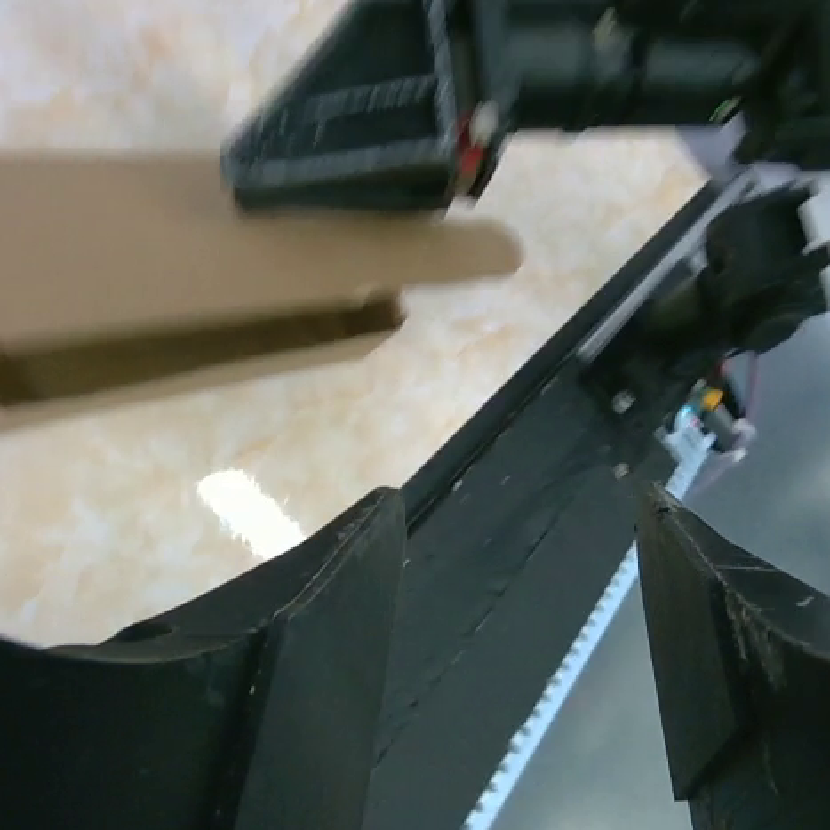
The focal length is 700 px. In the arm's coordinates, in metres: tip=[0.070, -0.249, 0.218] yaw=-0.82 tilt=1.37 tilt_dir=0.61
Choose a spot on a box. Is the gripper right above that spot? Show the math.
Box: pixel (103, 279)
Going straight down, the gripper lands at: (248, 630)
Offset right in the image ≈ -0.088 m
Offset up in the image ≈ 0.078 m
Image right, in the arm's axes = (cos(yaw), sin(yaw)) = (cos(-0.82), sin(-0.82)) = (0.682, -0.731)
Image up, in the arm's axes = (-sin(yaw), cos(yaw)) = (0.731, 0.682)
Move = offset right × image right + offset up × image up = -0.088 × (0.682, -0.731) + 0.078 × (0.731, 0.682) = (-0.003, 0.118) m
Target = tip + move = (0.070, -0.249) + (-0.003, 0.118) = (0.067, -0.131) m
Length of the move = √((-0.003)² + 0.118²) = 0.118 m
Lined up (within 0.02 m)? 0.118 ≥ 0.02, so no
